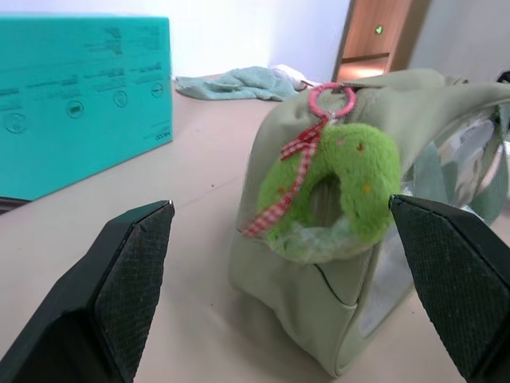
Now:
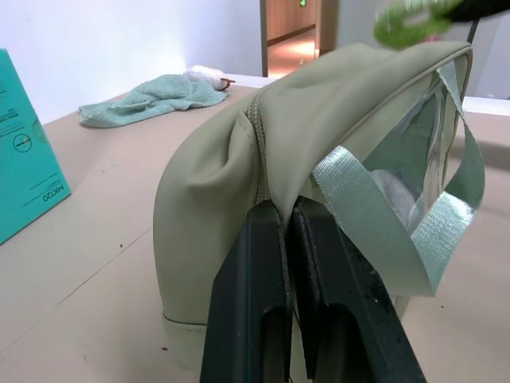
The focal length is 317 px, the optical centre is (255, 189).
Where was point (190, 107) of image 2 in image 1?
[271, 98]
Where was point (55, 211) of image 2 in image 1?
[160, 150]
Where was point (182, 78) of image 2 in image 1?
[269, 72]
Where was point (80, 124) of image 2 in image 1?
[177, 90]
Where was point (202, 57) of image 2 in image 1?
[283, 58]
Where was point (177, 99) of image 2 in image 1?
[260, 89]
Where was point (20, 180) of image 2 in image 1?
[147, 118]
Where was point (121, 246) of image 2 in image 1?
[212, 186]
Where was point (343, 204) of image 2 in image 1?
[424, 161]
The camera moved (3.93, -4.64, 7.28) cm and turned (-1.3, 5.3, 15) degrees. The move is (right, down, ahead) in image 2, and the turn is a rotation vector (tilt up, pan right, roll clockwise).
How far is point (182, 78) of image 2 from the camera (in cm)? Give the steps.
Match in image 1: (269, 72)
Lens distortion: small
Without the rotation = (269, 72) rotated by (1.3, -5.3, -15) degrees = (208, 67)
Shift in x = 208 - 182 = 26 px
Pixels from centre = 208 - 255 = -47 px
Depth = (focal length * move right - pixels from centre * move ahead) / shift = (317 * 3.93 - (-47) * 7.28) / 26 = (1245.81 - (-342.16)) / 26 = 1587.97 / 26 = 61.1 cm
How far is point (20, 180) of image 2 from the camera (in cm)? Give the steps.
Match in image 1: (147, 118)
Lens distortion: too large to triangulate
Depth ~ 30.4 cm
